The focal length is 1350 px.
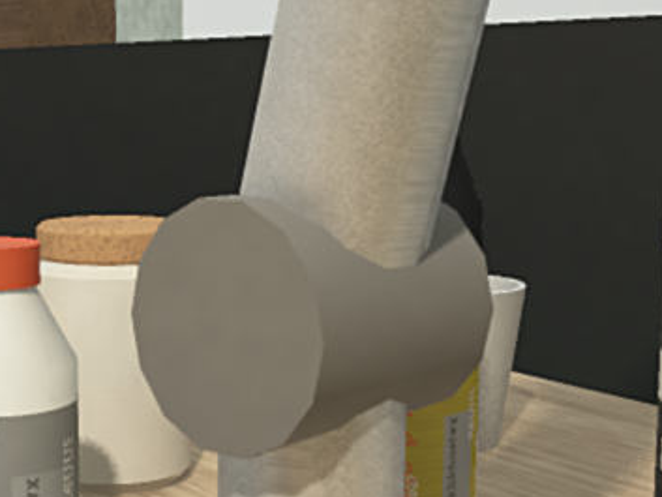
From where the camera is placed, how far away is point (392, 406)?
11.51 inches

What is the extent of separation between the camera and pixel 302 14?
269 mm

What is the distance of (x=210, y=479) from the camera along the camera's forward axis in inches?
23.29

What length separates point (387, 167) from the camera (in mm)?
272

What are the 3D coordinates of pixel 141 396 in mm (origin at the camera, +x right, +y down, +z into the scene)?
(-79, 62, 558)

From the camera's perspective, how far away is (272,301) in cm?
26.9

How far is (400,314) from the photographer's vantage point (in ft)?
0.922

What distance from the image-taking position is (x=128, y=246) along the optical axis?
0.551 metres

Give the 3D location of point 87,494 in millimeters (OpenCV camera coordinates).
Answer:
(-103, 104, 563)

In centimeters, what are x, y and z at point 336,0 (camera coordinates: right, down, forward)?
(0.1, -4.8, 26.4)

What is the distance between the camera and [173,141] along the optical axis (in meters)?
1.451

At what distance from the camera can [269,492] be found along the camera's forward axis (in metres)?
0.287
